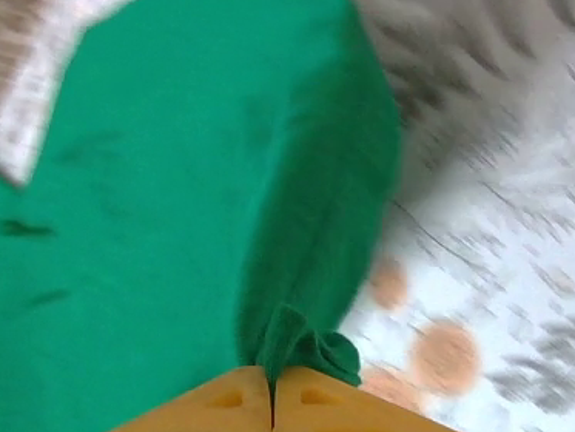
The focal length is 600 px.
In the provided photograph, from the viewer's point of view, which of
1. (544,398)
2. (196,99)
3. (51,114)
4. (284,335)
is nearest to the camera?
(284,335)

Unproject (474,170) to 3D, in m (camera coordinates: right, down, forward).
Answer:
(0.073, -0.018, 0.238)

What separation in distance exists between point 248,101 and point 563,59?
16.1 centimetres

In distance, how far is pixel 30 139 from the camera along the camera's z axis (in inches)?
21.48

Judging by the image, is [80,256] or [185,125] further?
[80,256]

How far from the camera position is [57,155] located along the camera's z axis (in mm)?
473

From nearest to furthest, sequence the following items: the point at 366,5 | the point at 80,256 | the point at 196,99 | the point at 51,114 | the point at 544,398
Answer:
the point at 544,398 < the point at 366,5 < the point at 196,99 < the point at 80,256 < the point at 51,114

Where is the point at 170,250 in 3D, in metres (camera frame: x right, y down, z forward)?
(-0.072, 0.021, 0.370)

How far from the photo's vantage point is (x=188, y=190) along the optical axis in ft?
1.179

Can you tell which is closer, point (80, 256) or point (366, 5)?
point (366, 5)

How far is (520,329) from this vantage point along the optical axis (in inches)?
8.86

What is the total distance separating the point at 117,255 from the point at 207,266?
3.69 inches

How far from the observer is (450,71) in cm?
24.6

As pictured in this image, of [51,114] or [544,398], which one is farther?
[51,114]

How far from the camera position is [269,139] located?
311mm

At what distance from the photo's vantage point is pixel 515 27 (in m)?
0.228

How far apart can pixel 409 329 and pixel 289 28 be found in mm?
156

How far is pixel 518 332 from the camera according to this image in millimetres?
225

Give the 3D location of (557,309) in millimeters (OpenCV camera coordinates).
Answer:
(94, 32, 216)

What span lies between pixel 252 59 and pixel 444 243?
146 mm

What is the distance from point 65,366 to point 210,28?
27.7 cm

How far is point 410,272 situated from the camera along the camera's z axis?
258 millimetres

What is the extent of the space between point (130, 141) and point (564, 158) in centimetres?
28.0
